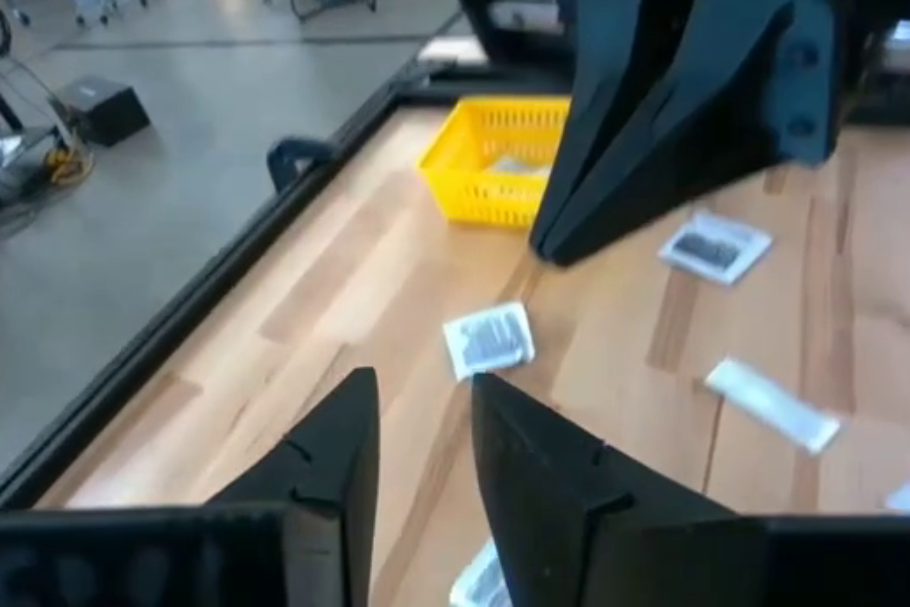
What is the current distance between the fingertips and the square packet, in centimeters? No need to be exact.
27
